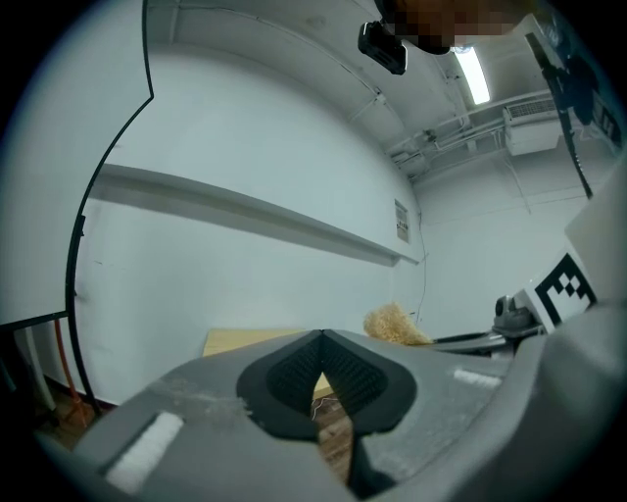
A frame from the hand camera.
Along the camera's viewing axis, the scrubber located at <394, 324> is 0.14 m out.
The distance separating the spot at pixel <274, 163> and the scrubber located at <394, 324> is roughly 0.98 m.
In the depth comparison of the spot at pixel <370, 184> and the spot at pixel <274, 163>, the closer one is the spot at pixel <274, 163>.
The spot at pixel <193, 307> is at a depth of 0.62 m.
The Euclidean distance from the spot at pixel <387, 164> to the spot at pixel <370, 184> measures 0.75 m.
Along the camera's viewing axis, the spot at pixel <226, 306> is 0.72 m out.
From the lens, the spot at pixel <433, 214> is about 1.89 m away.
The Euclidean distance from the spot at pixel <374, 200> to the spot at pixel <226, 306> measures 1.50 m.
